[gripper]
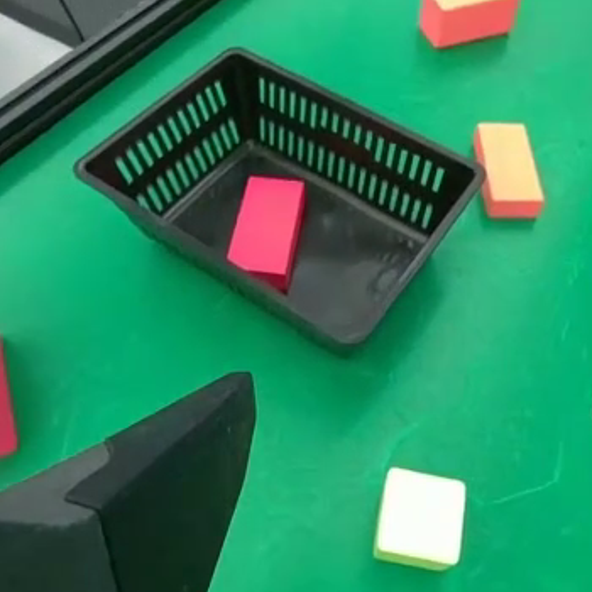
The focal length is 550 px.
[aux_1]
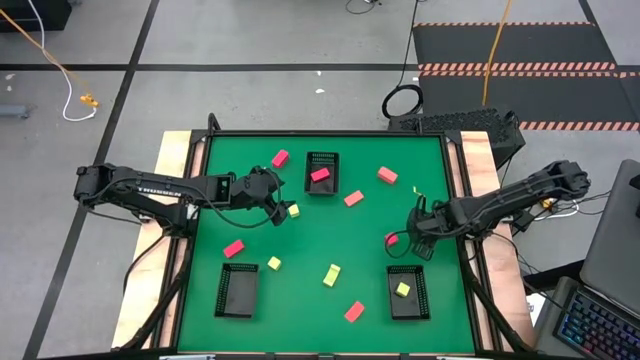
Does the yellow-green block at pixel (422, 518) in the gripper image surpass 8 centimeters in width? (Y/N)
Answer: N
